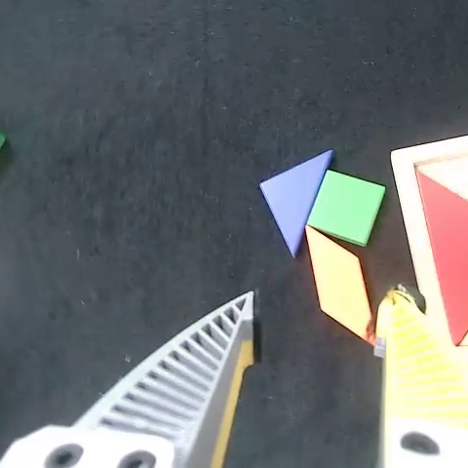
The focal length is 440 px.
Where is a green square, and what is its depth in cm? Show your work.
Pixel: (347, 207)
Endpoints: (335, 237), (356, 177)
Size in the image = √((356 - 335)² + (237 - 177)²) = 64 px
Physical size ≈ 3.6 cm
Depth = focal length · physical size / size in the image = 440 · 3.6 / 64 = 24.8 cm
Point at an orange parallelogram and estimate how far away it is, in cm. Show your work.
Pixel: (338, 281)
Endpoints: (316, 288), (363, 278)
Size in the image = √((363 - 316)² + (288 - 278)²) = 48 px
Physical size ≈ 2.5 cm
Depth = focal length · physical size / size in the image = 440 · 2.5 / 48 = 22.9 cm
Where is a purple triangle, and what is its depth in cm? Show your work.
Pixel: (297, 194)
Endpoints: (260, 184), (313, 203)
Size in the image = √((313 - 260)² + (203 - 184)²) = 56 px
Physical size ≈ 3.4 cm
Depth = focal length · physical size / size in the image = 440 · 3.4 / 56 = 26.7 cm
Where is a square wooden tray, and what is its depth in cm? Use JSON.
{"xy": [405, 194], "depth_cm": 24.5}
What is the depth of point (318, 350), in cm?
23.8
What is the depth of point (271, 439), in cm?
23.5
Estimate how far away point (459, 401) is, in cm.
8.4
